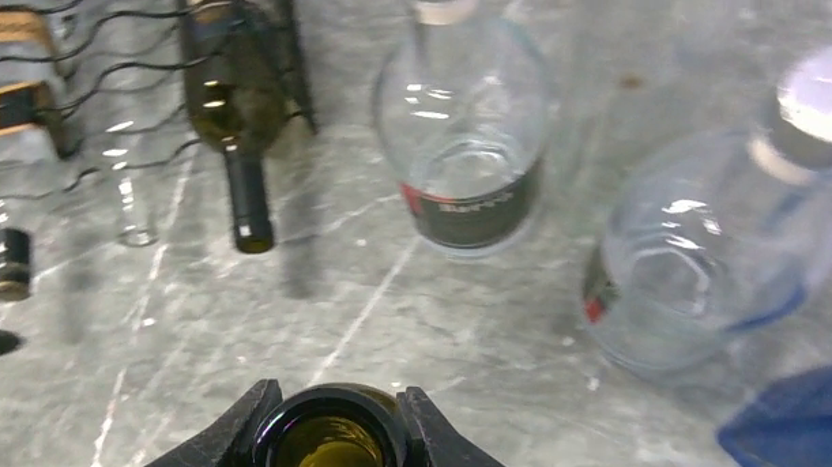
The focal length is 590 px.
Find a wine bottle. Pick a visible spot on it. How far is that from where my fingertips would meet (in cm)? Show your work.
Where the fingertips would meet: at (343, 397), depth ≈ 14.9 cm
Wine bottle: at (229, 38), depth ≈ 41.0 cm
Ahead = object depth - fingertip depth = 41.0 - 14.9 = 26.1 cm
Right of the fingertips ≈ -9.0 cm
Down from the fingertips ≈ -21.7 cm
Distance = sqrt(ahead^2 + right^2 + down^2) = sqrt(26.1^2 + (-9.0)^2 + (-21.7)^2) = 35.1 cm
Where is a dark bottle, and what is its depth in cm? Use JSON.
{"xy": [328, 447], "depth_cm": 12.2}
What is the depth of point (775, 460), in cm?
30.3
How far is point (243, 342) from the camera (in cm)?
44.1
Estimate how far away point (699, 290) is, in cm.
25.5
